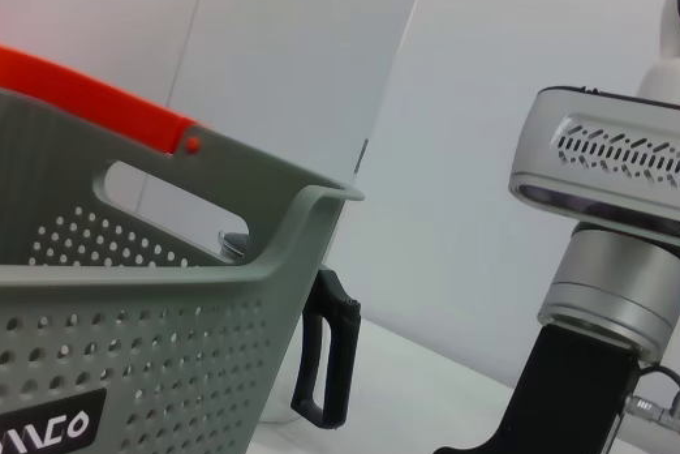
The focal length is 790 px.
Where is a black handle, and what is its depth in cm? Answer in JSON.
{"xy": [328, 303], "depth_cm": 53.5}
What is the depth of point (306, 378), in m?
0.562
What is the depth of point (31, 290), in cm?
21.2
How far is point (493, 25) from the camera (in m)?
0.912
